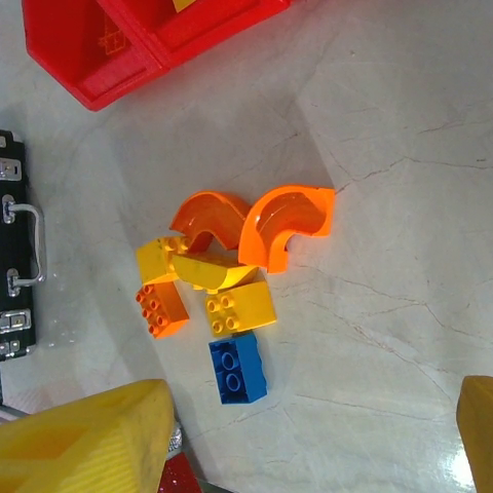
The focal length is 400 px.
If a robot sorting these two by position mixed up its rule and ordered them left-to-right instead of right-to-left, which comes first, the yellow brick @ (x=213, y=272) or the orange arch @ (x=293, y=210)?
The yellow brick.

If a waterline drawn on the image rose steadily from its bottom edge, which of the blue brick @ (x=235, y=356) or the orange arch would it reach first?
The blue brick.

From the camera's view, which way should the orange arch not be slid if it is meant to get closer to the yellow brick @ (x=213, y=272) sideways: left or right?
Right.

